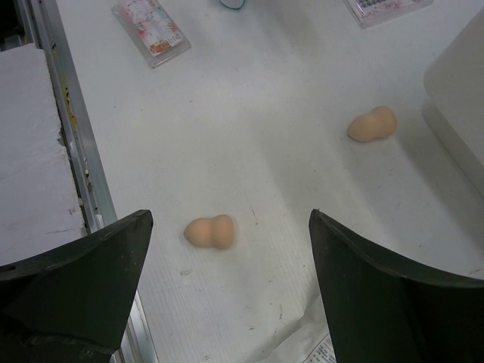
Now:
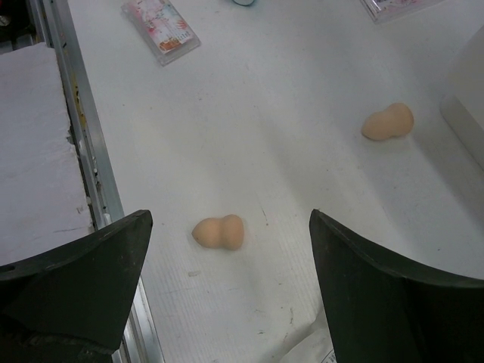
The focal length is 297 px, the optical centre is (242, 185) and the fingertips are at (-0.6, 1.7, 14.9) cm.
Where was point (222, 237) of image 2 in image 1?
[213, 237]
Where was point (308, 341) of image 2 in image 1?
[296, 335]
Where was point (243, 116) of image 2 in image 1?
[233, 118]
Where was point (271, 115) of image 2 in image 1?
[260, 117]
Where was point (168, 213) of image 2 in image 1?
[159, 213]
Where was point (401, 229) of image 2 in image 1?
[385, 227]
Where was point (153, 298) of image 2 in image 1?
[146, 297]
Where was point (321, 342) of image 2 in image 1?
[308, 336]
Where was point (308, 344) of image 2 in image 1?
[297, 338]
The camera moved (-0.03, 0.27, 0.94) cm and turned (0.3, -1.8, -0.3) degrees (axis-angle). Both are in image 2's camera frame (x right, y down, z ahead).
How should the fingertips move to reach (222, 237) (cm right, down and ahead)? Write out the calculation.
Same point in image 1: (213, 237)
Lens distortion: small
With the camera's turn undone = (213, 237) rotated by (-0.3, 1.8, 0.3) degrees = (222, 238)
Parallax in y = 238 - 237 = 1 px, too small to triangulate
Depth by eye ~ 30.8 cm
Right of the camera = (x - centre x) * depth / focal length = (222 - 242) * 30.8 / 297 = -2.1 cm
Down from the camera = (y - centre y) * depth / focal length = (237 - 185) * 30.8 / 297 = 5.4 cm
From the fingertips = (right, down, depth) - fingertips = (-2.1, 5.4, 30.8) - (-0.6, 1.7, 14.9) = (-1.5, 3.7, 15.9) cm
Is that point where the fingertips would close? no
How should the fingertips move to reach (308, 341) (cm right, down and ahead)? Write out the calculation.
Same point in image 1: (296, 335)
Lens distortion: small
With the camera's turn undone = (296, 335) rotated by (-0.3, 1.8, 0.3) degrees = (305, 338)
Parallax in x = 305 - 308 = -3 px, too small to triangulate
Depth by eye ~ 28.5 cm
Right of the camera = (x - centre x) * depth / focal length = (308 - 242) * 28.5 / 297 = 6.3 cm
Down from the camera = (y - centre y) * depth / focal length = (341 - 185) * 28.5 / 297 = 15.0 cm
From the fingertips = (right, down, depth) - fingertips = (6.3, 15.0, 28.5) - (-0.6, 1.7, 14.9) = (6.9, 13.3, 13.6) cm
Is that point where the fingertips would close? no
